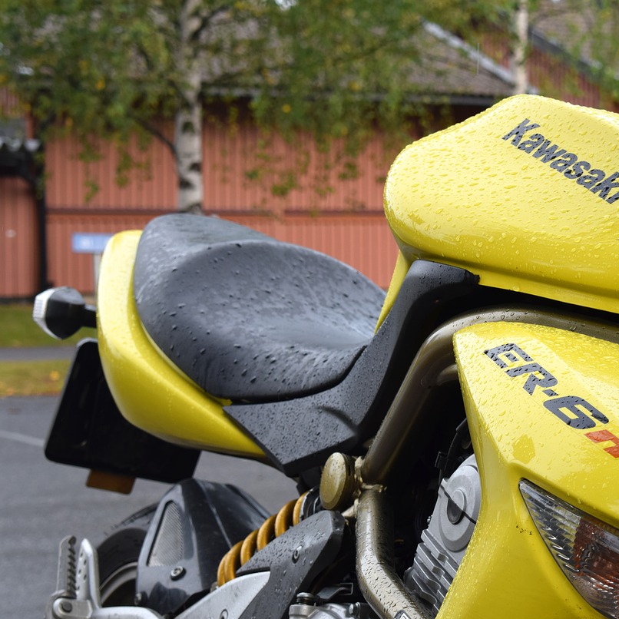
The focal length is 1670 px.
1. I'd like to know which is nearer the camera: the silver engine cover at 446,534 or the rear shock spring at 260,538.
the silver engine cover
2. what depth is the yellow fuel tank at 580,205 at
~168 centimeters
